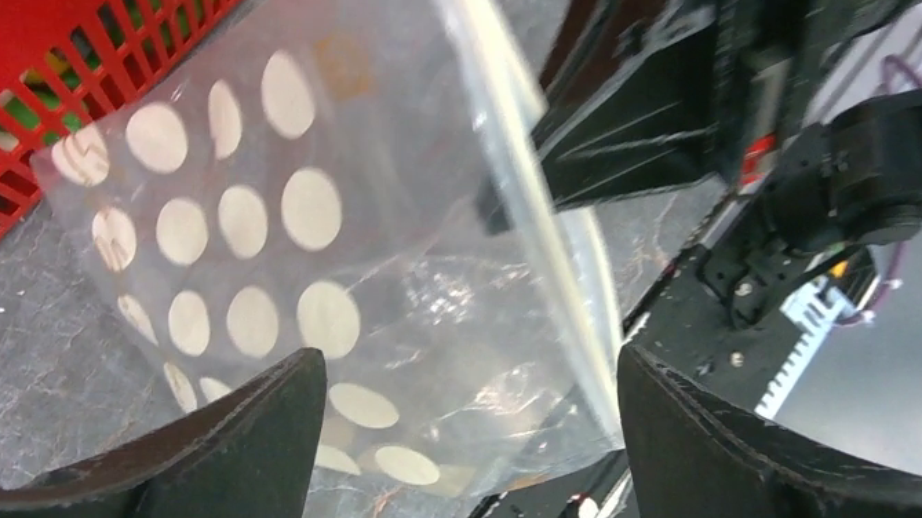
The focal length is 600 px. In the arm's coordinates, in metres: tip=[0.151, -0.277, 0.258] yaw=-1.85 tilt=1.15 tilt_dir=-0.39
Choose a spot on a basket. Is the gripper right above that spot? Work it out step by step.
Basket: at (31, 37)
Going straight down, the gripper lands at: (380, 406)
Error right in the picture ≈ -0.169 m
Error up in the picture ≈ 0.151 m
Picture right, in the arm's axes = (cos(yaw), sin(yaw)) = (cos(-1.85), sin(-1.85)) = (-0.276, -0.961)
Picture up, in the arm's axes = (-sin(yaw), cos(yaw)) = (0.961, -0.276)
Move = error right * picture right + error up * picture up = -0.169 * (-0.276, -0.961) + 0.151 * (0.961, -0.276) = (0.192, 0.121) m
Target = tip + move = (0.151, -0.277) + (0.192, 0.121) = (0.343, -0.156) m
Length of the move = sqrt(0.192^2 + 0.121^2) = 0.227 m
Lined up (within 0.02 m)? 0.227 >= 0.02, so no
